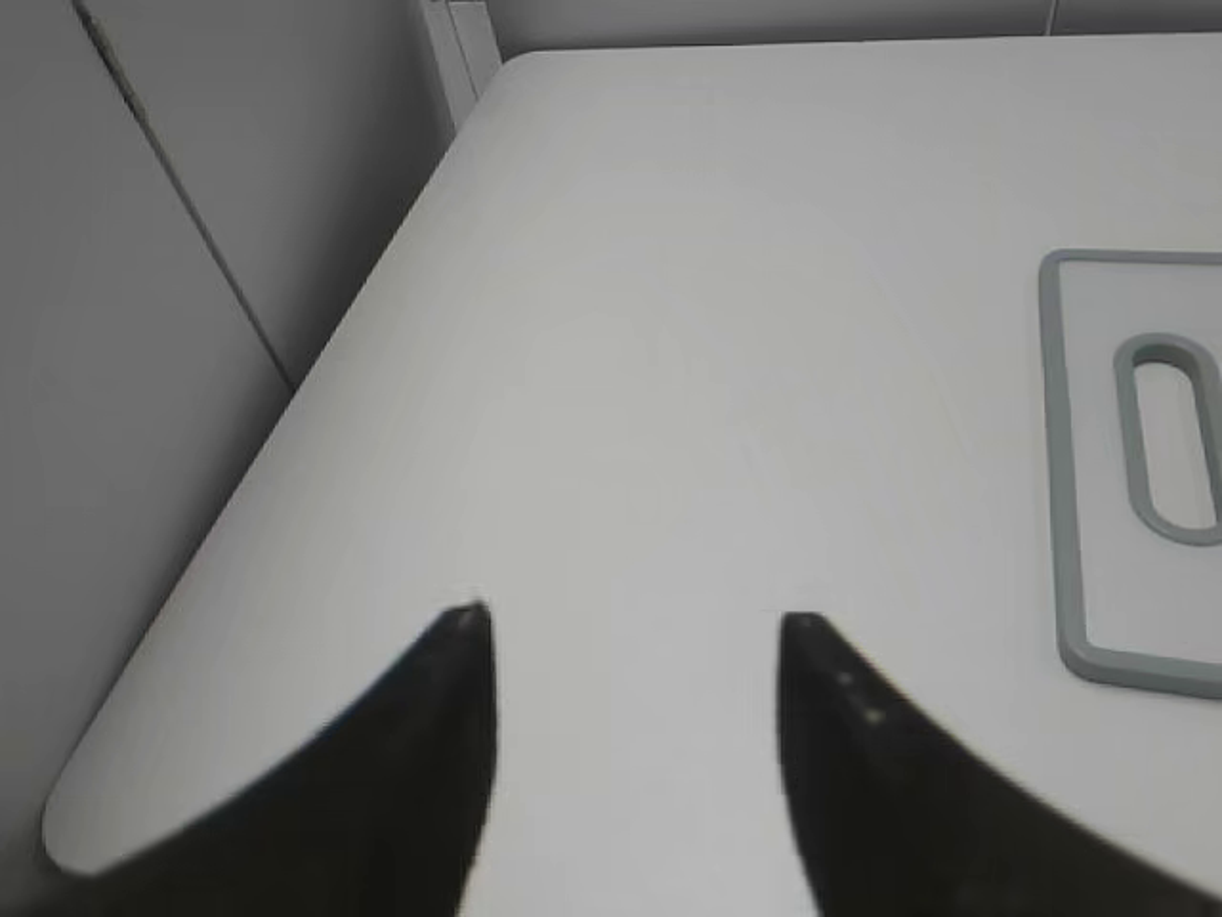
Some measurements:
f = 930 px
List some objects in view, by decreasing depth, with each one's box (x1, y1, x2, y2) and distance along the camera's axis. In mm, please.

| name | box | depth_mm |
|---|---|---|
| white cutting board | [44, 36, 1222, 917] | 470 |
| white cutting board | [1060, 262, 1222, 663] | 345 |

